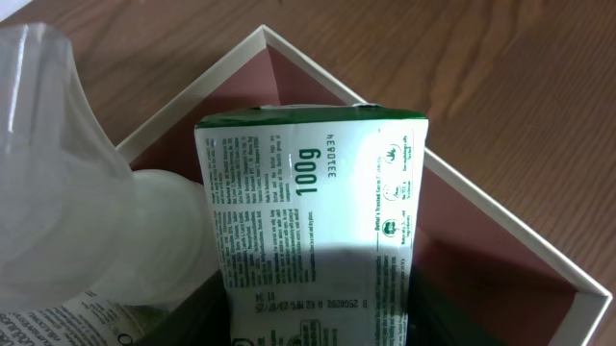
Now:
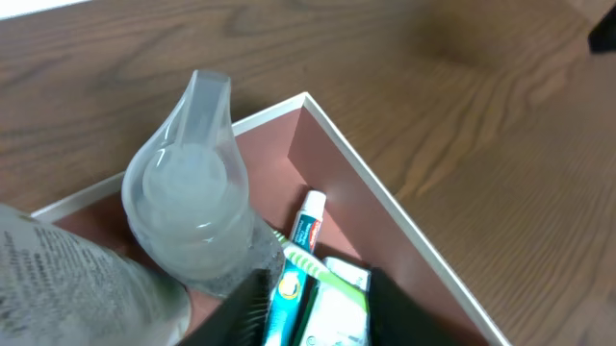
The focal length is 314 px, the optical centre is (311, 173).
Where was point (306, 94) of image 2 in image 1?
[265, 29]
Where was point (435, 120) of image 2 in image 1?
[455, 16]
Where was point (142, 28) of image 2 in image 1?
[92, 14]
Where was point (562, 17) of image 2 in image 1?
out of view
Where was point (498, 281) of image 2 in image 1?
[575, 194]
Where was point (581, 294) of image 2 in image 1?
out of view
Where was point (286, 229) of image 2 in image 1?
hidden
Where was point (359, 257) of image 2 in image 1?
hidden
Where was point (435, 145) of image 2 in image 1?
[461, 47]
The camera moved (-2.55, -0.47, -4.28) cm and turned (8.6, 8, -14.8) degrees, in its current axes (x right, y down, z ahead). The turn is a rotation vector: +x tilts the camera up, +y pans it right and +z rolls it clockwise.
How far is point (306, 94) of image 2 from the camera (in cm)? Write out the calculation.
Match in image 1: (265, 29)
Lens distortion: small
Without the rotation = (265, 29) rotated by (-8.6, -8, 14.8) degrees = (255, 68)
Shift in x = 255 - 306 = -51 px
Pixels from centre = 255 - 311 = -56 px
Depth = (focal length · move right - pixels from centre · move ahead) / shift = (314 · (-2.55) - (-56) · (-4.28)) / (-51) = (-800.7 - 239.68) / (-51) = -1040.38 / (-51) = 20.4 cm
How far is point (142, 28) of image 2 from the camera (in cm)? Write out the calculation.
Match in image 1: (92, 14)
Lens distortion: small
Without the rotation = (92, 14) rotated by (-8.6, -8, 14.8) degrees = (87, 1)
Shift in x = 87 - 142 = -55 px
Pixels from centre = 87 - 311 = -224 px
Depth = (focal length · move right - pixels from centre · move ahead) / shift = (314 · (-2.55) - (-224) · (-4.28)) / (-55) = (-800.7 - 958.72) / (-55) = -1759.42 / (-55) = 32.0 cm
